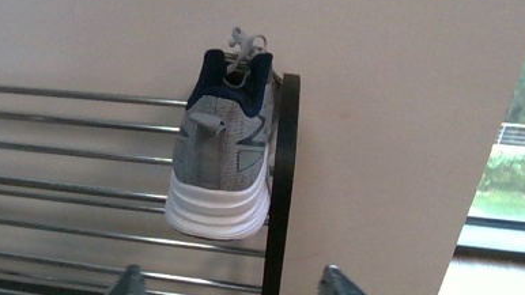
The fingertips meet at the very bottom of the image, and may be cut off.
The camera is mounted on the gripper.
Query: Is the fingertip distance to the sneaker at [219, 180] shorter than 19 centimeters?
A. No
B. Yes
Result: A
